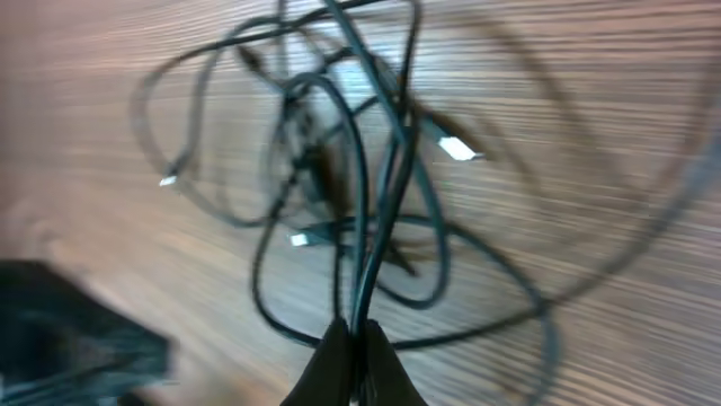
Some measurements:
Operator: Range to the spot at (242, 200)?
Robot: 26 cm
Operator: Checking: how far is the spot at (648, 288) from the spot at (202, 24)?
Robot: 30 cm
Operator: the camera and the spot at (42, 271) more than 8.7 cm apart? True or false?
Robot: true
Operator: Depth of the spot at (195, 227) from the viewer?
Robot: 30 cm
